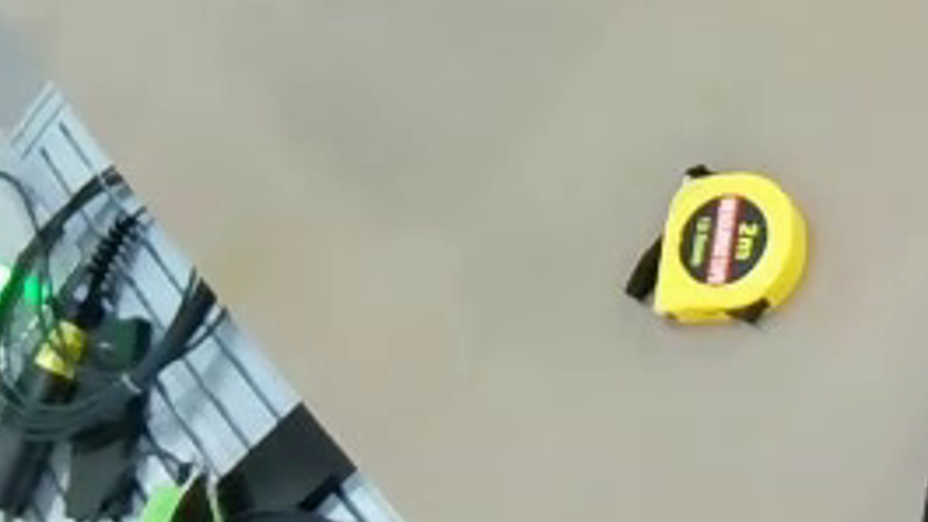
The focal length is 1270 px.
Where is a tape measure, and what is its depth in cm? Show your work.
Location: (723, 257)
Edge pixels: (692, 319), (768, 181)
Apparent size = √((768 - 692)² + (319 - 181)²) = 158 px
Physical size ≈ 6.3 cm
Depth = focal length · physical size / apparent size = 1270 · 6.3 / 158 = 50.6 cm
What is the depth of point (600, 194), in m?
0.573
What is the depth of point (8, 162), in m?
1.100
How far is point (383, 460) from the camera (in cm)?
56.6
